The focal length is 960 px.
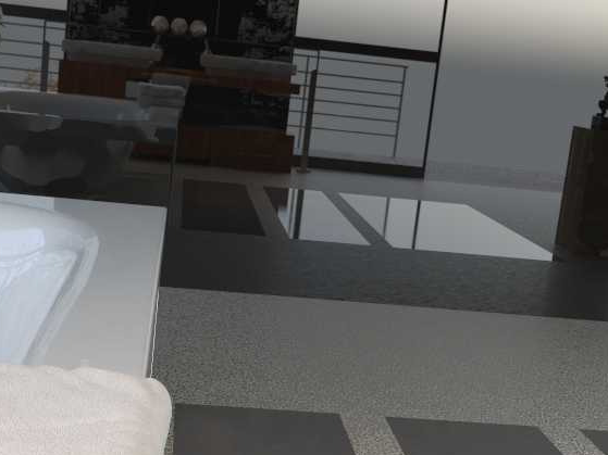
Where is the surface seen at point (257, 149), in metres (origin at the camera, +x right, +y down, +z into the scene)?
(-0.18, -0.29, 3.61)

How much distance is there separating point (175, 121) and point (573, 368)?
165cm

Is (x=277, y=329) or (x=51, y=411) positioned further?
(x=277, y=329)

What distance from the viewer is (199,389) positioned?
8.56 ft

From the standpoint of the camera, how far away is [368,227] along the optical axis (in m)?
3.72

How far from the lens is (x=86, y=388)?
77 cm

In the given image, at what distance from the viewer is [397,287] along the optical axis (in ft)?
12.4

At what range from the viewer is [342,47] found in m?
3.58

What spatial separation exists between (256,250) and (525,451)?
1526 mm

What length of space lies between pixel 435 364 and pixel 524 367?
310mm

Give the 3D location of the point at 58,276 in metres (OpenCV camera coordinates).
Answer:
(-0.47, 0.09, 1.84)

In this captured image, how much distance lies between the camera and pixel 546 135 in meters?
3.73

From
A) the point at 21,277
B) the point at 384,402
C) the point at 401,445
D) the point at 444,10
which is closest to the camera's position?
the point at 21,277

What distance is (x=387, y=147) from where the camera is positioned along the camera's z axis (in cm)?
367

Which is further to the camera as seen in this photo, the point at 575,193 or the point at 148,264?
the point at 575,193

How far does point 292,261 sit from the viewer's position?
370 centimetres

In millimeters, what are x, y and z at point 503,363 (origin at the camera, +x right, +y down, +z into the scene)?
(652, 446, 3171)

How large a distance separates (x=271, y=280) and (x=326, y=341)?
58 cm

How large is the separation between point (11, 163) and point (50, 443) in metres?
3.01

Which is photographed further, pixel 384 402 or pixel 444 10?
pixel 444 10

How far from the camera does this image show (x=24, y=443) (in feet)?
2.15

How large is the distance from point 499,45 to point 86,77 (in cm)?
154

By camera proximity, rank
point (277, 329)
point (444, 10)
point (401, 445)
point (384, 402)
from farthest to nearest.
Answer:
point (444, 10), point (277, 329), point (384, 402), point (401, 445)
